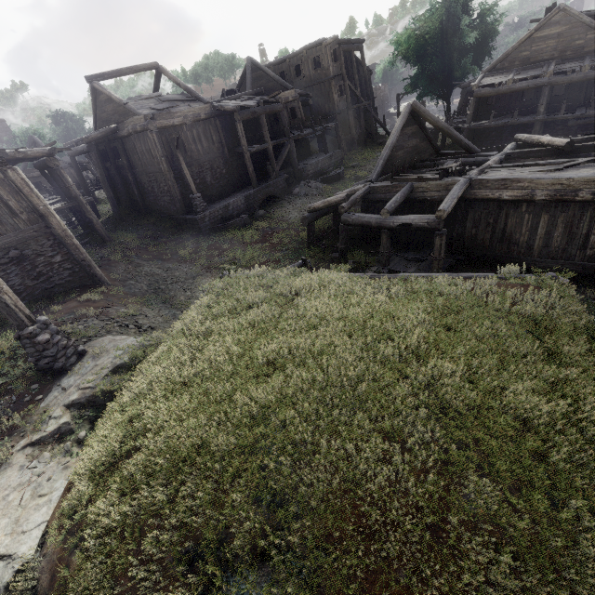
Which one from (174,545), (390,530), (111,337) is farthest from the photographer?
(111,337)

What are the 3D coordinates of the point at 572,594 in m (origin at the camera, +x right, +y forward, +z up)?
(2.46, 2.66, -2.66)

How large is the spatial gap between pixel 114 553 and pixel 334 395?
10.6 ft

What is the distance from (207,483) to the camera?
12.0ft

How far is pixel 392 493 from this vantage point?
3312 mm

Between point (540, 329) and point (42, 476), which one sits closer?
point (540, 329)

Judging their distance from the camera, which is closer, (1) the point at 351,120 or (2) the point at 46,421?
(2) the point at 46,421

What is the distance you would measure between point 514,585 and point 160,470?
13.3 feet

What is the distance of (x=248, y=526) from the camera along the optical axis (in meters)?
3.30

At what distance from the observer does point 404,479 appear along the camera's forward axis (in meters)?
3.39

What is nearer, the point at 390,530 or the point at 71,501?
the point at 390,530

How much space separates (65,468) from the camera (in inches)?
210

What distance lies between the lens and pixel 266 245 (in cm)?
1758

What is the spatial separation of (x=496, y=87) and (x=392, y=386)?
28.3 metres

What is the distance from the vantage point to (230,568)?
3154 millimetres

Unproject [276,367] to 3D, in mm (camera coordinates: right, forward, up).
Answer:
(-341, 4852, -1145)

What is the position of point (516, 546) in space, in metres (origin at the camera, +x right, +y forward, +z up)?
(2.11, 2.87, -2.40)

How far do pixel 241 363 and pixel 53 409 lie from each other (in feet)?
15.1

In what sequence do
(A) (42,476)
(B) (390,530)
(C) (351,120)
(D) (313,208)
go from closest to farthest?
(B) (390,530)
(A) (42,476)
(D) (313,208)
(C) (351,120)

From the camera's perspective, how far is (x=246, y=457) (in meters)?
3.85

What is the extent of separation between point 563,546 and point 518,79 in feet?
95.7

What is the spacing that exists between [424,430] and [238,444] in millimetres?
2414

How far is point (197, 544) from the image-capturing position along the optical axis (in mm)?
3410
